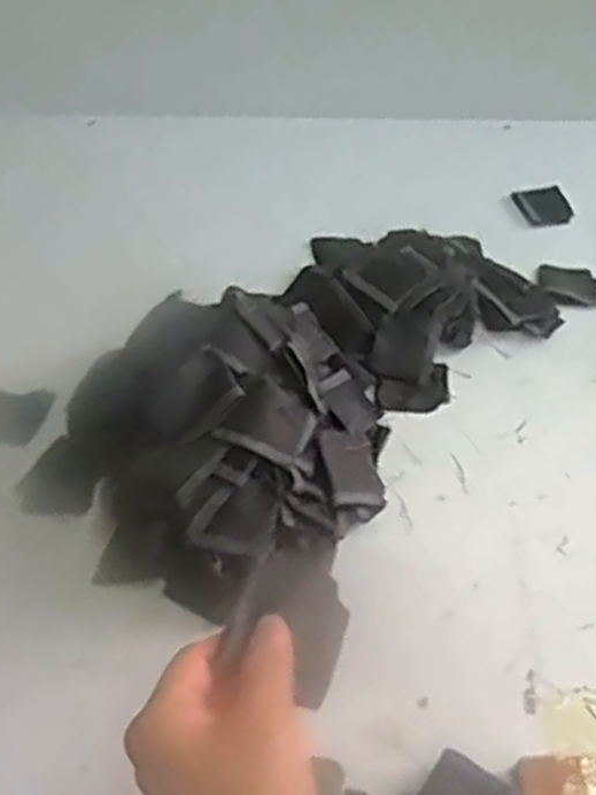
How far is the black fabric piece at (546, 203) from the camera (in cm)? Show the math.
Endpoints: (515, 206), (571, 206)
Real span ≈ 5.3 cm
Span in pixels = 571 - 515 = 56 px
Focal length ≈ 890 px
Distance from the camera = focal length × real span / span in pixels = 890 × 5.3 / 56 = 84.2 cm
